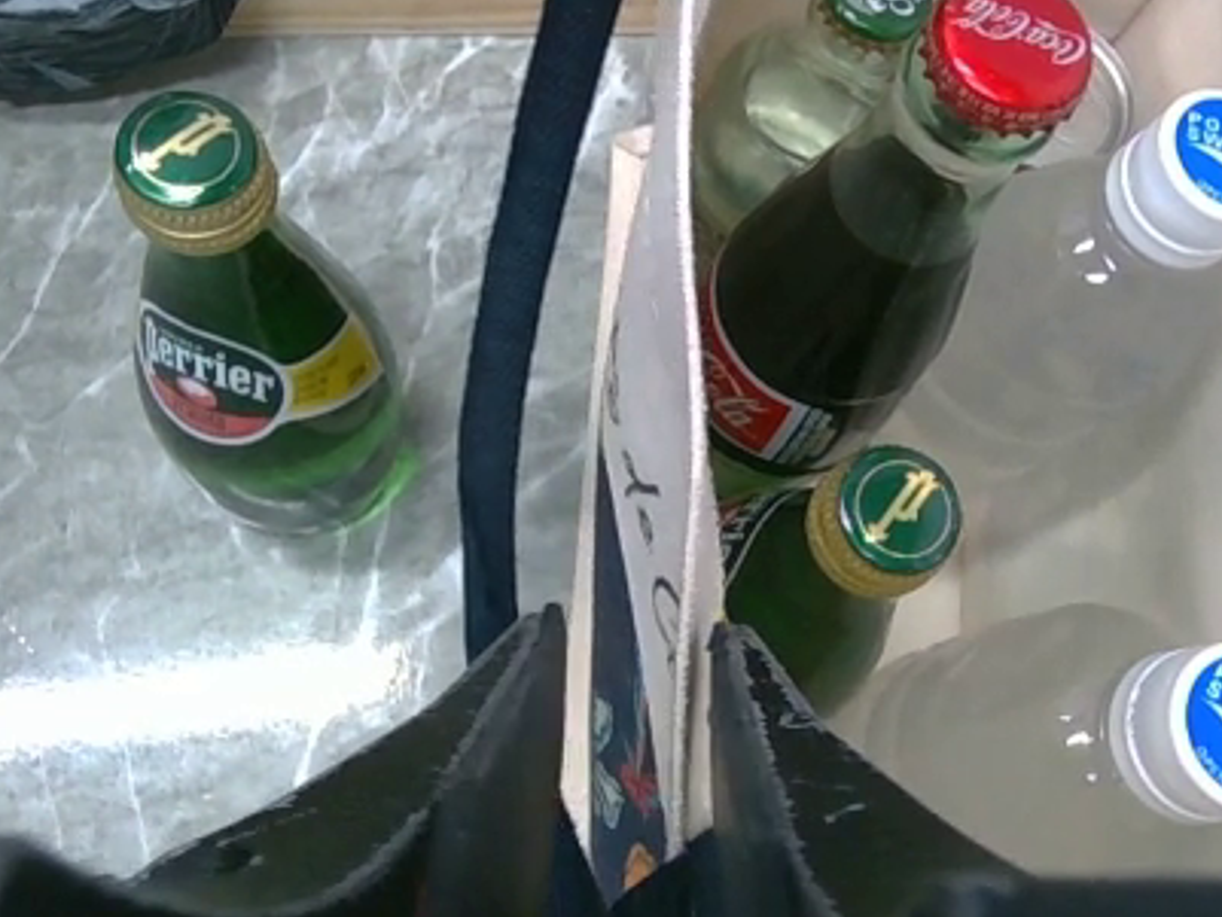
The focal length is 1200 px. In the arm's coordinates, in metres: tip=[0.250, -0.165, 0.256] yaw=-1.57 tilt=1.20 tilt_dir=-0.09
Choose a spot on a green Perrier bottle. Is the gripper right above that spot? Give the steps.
Green Perrier bottle: pixel (260, 333)
Spot straight below the gripper: (637, 645)
Gap right in the image ~ -0.068 m
Gap up in the image ~ 0.087 m
Image right, in the arm's axes = (cos(yaw), sin(yaw)) = (cos(-1.57), sin(-1.57)) = (0.001, -1.000)
Image up, in the arm's axes = (-sin(yaw), cos(yaw)) = (1.000, 0.001)
Move = gap right * image right + gap up * image up = -0.068 * (0.001, -1.000) + 0.087 * (1.000, 0.001) = (0.087, 0.068) m
Target = tip + move = (0.250, -0.165) + (0.087, 0.068) = (0.337, -0.097) m
Distance to move = sqrt(0.087**2 + 0.068**2) = 0.110 m
Lined up (within 0.02 m)? 0.110 >= 0.02, so no
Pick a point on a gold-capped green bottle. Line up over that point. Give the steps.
Gold-capped green bottle: pixel (888, 525)
Spot straight below the gripper: (637, 645)
Gap right in the image ~ 0.056 m
Gap up in the image ~ 0.035 m
Image right, in the arm's axes = (cos(yaw), sin(yaw)) = (cos(-1.57), sin(-1.57)) = (0.001, -1.000)
Image up, in the arm's axes = (-sin(yaw), cos(yaw)) = (1.000, 0.001)
Move = gap right * image right + gap up * image up = 0.056 * (0.001, -1.000) + 0.035 * (1.000, 0.001) = (0.035, -0.056) m
Target = tip + move = (0.250, -0.165) + (0.035, -0.056) = (0.285, -0.221) m
Distance to move = sqrt(0.035**2 + (-0.056)**2) = 0.066 m
Lined up before moving (within 0.02 m)? 0.066 >= 0.02, so no
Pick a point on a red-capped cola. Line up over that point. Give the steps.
Red-capped cola: pixel (1007, 44)
Spot straight below the gripper: (637, 645)
Gap right in the image ~ 0.055 m
Gap up in the image ~ 0.096 m
Image right, in the arm's axes = (cos(yaw), sin(yaw)) = (cos(-1.57), sin(-1.57)) = (0.001, -1.000)
Image up, in the arm's axes = (-sin(yaw), cos(yaw)) = (1.000, 0.001)
Move = gap right * image right + gap up * image up = 0.055 * (0.001, -1.000) + 0.096 * (1.000, 0.001) = (0.096, -0.055) m
Target = tip + move = (0.250, -0.165) + (0.096, -0.055) = (0.346, -0.220) m
Distance to move = sqrt(0.096**2 + (-0.055)**2) = 0.111 m
Lined up before moving (within 0.02 m)? 0.111 >= 0.02, so no
